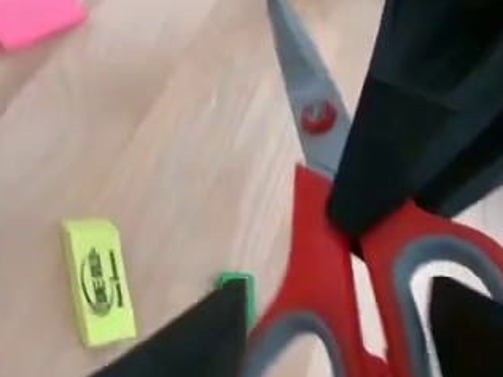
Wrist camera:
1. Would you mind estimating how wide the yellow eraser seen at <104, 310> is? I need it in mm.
20 mm
